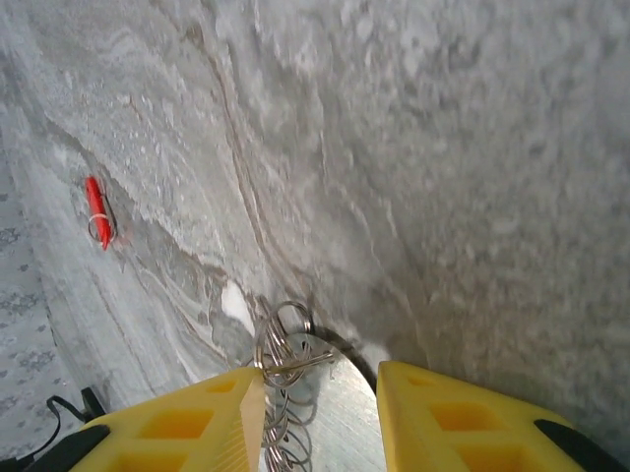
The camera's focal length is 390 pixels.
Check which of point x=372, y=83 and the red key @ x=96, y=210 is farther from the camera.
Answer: The red key @ x=96, y=210
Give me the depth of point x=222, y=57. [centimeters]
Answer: Around 10.9 centimeters
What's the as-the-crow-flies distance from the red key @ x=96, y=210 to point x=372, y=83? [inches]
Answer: Around 8.2 inches
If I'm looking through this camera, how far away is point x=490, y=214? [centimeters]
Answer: Around 6.6 centimeters
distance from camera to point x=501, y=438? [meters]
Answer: Around 0.059 meters
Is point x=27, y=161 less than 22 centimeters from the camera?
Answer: No
